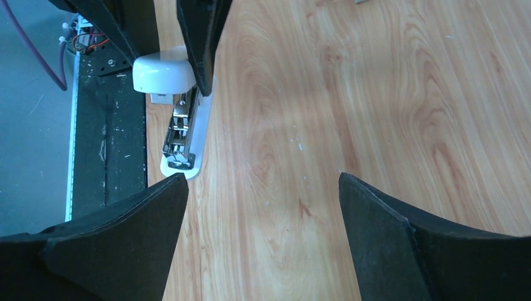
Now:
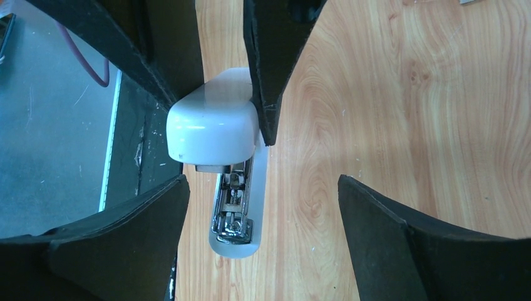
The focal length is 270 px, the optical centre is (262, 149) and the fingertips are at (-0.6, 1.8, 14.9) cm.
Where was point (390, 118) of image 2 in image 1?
[315, 91]
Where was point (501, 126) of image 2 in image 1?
[392, 88]
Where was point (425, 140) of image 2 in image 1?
[342, 104]
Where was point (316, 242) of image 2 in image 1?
[269, 197]
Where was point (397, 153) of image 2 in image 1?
[324, 116]
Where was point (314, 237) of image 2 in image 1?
[267, 193]
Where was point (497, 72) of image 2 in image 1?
[385, 50]
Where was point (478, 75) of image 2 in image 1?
[373, 53]
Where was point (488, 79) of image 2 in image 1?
[380, 56]
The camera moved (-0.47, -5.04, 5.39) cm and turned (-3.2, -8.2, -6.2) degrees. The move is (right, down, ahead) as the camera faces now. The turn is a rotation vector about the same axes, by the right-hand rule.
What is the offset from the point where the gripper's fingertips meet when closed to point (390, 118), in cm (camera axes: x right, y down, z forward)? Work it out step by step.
Same point in image 1: (315, 91)
Lens distortion: small
Corrected for the turn = (315, 91) rotated by (3.2, 8.2, 6.2) degrees = (365, 81)
Parallax in y = 81 - 118 = -37 px
Pixels from centre = 81 - 149 = -68 px
Depth = (focal length * move down - pixels from centre * move ahead) / parallax = (270 * (-5.04) - (-68) * 5.39) / (-37) = (-1360.8 - (-366.52)) / (-37) = -994.28 / (-37) = 26.9 cm
Right of the camera = (x - centre x) * depth / focal length = (390 - 262) * 26.9 / 270 = 12.8 cm
Down from the camera = (y - centre y) * depth / focal length = (118 - 149) * 26.9 / 270 = -3.1 cm
Offset = (right, down, depth) - fingertips = (12.8, -3.1, 26.9) - (-0.6, 1.8, 14.9) = (13.4, -4.9, 12.0) cm
Between the fingers? no
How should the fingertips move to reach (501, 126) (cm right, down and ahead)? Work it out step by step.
Same point in image 1: (392, 88)
Lens distortion: small
Corrected for the turn = (392, 88) rotated by (3.2, 8.2, 6.2) degrees = (453, 84)
Parallax in x = 453 - 501 = -48 px
Pixels from centre = 453 - 262 = 191 px
Depth = (focal length * move right - pixels from centre * move ahead) / parallax = (270 * (-0.47) - 191 * 5.39) / (-48) = (-126.9 - 1029.49) / (-48) = -1156.39 / (-48) = 24.1 cm
Right of the camera ~ 21.6 cm
Down from the camera ~ -2.1 cm
Offset = (right, down, depth) - fingertips = (21.6, -2.1, 24.1) - (-0.6, 1.8, 14.9) = (22.2, -3.9, 9.2) cm
Between the fingers? no
